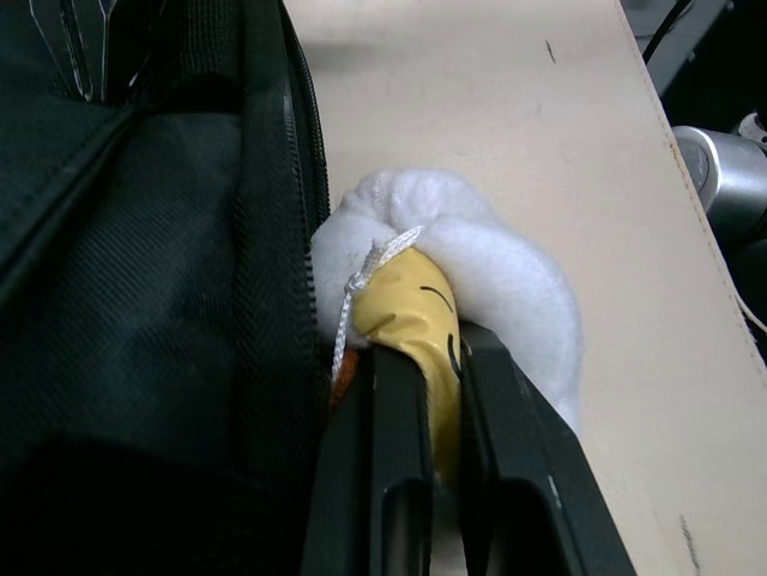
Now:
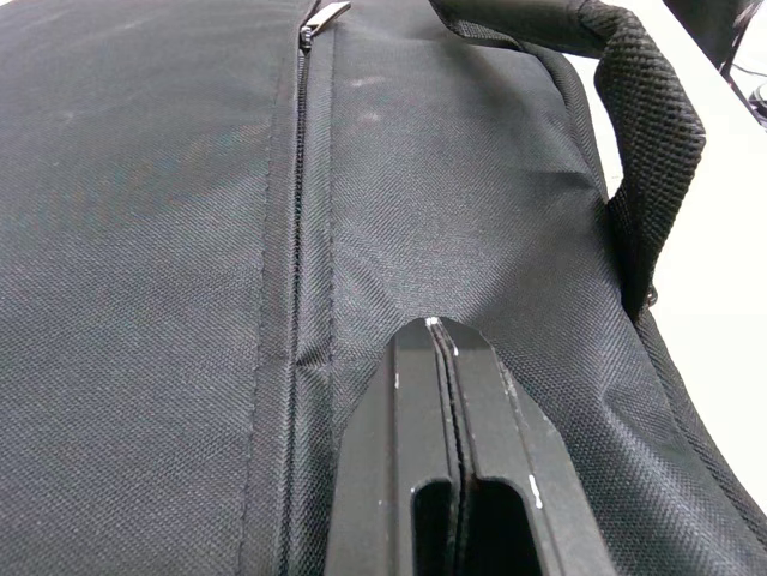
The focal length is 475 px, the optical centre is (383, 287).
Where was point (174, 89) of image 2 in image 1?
out of view
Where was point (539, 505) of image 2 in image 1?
on the gripper
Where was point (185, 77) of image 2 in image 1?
out of view
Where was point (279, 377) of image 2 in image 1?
out of view
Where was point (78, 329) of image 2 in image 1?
out of view
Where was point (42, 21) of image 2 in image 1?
out of view
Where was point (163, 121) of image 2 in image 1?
out of view
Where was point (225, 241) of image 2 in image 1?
out of view
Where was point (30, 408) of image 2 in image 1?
out of view
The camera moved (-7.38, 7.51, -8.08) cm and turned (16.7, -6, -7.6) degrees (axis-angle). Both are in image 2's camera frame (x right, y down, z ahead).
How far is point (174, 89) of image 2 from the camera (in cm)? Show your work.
Match in image 1: out of view, so can't triangulate
Estimated depth ≈ 16.4 cm
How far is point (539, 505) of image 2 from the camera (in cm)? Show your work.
Match in image 1: it moves with the camera, so can't triangulate
Estimated depth ≈ 5.6 cm
